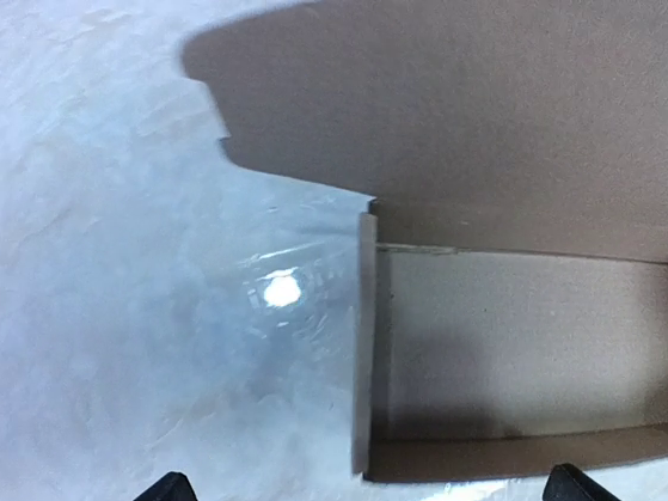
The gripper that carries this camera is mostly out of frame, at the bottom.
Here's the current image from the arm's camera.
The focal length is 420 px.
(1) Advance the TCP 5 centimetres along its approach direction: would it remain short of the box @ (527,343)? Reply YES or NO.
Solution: YES.
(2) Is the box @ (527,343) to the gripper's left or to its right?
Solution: Right.
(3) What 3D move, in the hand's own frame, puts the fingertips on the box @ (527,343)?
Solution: Right by 7.8 centimetres, down by 2.1 centimetres, forward by 9.7 centimetres.
